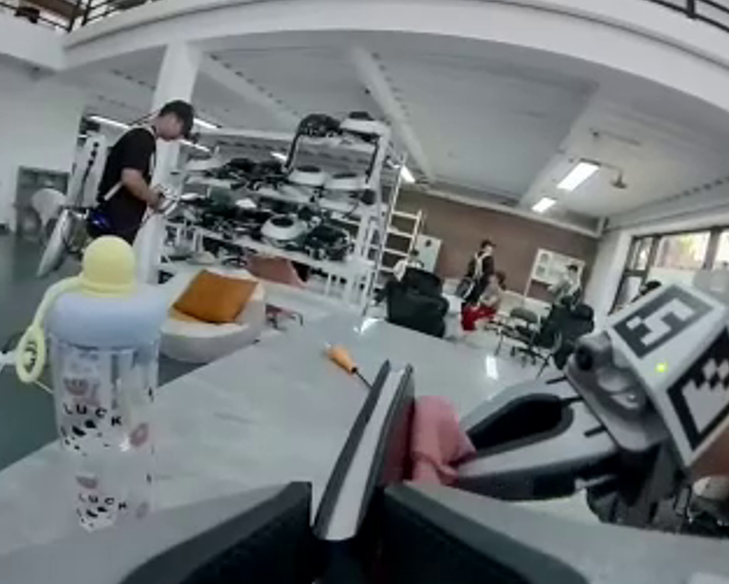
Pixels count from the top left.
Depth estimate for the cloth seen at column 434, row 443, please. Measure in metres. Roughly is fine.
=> 0.19
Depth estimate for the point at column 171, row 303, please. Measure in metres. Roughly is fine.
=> 2.36
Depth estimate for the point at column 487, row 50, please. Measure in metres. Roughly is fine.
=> 2.02
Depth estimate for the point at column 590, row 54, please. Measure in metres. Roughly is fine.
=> 1.74
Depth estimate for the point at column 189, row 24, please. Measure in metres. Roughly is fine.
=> 2.54
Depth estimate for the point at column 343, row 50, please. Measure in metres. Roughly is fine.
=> 2.64
